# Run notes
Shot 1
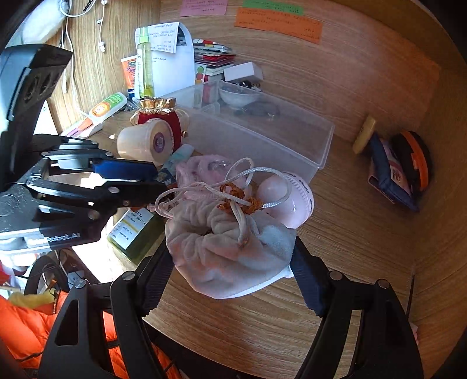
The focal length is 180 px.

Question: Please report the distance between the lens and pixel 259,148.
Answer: 20.3 cm

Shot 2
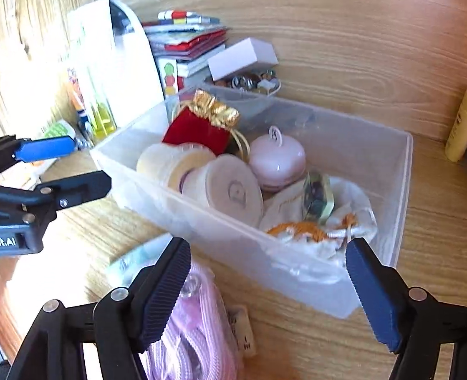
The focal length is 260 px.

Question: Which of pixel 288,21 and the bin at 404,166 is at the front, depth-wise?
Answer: the bin at 404,166

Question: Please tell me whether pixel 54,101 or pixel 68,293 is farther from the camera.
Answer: pixel 54,101

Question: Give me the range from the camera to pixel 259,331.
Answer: 16.6 cm

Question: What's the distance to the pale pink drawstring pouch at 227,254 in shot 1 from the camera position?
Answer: 7.8 cm

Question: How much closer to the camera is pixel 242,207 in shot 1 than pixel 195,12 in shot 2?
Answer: 23.7 cm

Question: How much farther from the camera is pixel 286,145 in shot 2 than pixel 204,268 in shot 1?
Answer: 16.1 cm

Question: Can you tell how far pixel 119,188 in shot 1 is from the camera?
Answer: 10.5 cm

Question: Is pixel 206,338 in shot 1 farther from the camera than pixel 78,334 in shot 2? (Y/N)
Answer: Y

